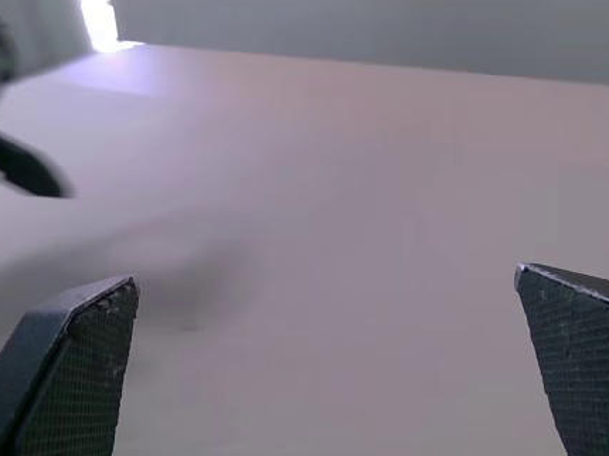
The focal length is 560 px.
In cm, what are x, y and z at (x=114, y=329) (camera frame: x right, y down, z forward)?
(-3.1, 1.6, 8.8)

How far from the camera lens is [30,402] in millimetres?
60

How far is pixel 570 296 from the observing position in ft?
0.28

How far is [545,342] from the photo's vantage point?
0.306 ft

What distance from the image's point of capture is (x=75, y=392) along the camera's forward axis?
70 millimetres

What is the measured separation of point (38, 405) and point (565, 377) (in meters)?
0.07

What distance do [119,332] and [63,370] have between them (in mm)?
24

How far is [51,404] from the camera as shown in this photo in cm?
6.4

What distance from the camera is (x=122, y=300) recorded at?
93 millimetres

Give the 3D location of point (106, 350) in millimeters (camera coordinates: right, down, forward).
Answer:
(-30, 19, 84)

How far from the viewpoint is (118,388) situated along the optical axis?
9.0 centimetres

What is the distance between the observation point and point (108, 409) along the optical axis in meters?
0.08

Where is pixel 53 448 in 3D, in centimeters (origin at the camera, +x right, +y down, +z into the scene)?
(-3.0, 2.6, 6.3)

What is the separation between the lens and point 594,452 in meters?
0.08
